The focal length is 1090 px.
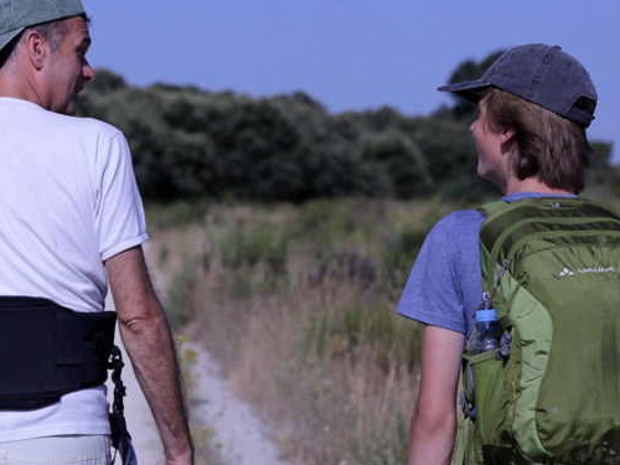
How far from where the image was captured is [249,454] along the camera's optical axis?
26.6ft

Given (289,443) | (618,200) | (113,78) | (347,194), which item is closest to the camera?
(289,443)

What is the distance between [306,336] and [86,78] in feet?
21.3

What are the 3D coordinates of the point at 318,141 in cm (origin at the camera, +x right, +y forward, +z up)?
(35, 4855, 402)

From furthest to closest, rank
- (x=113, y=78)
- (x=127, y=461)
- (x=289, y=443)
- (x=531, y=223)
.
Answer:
(x=113, y=78) → (x=289, y=443) → (x=127, y=461) → (x=531, y=223)

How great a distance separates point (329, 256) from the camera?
1431cm

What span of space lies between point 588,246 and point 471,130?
516 millimetres

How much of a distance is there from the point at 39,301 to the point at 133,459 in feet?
1.60

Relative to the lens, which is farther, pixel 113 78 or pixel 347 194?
pixel 113 78

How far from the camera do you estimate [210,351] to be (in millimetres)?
12427

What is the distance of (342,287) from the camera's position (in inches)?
427

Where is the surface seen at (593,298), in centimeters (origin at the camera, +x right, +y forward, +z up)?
(54, 211, -13)

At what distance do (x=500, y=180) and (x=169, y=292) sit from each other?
43.5 feet

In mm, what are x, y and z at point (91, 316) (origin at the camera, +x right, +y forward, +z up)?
(-533, 2636, -205)

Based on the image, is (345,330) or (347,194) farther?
(347,194)

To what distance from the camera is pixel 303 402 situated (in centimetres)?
838

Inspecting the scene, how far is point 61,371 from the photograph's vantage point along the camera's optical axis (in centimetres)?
259

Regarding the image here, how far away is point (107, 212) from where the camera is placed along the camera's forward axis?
267cm

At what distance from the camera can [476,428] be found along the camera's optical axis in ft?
7.52

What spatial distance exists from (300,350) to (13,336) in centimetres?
669

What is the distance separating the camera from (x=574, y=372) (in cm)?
208

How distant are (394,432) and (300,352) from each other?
2871mm
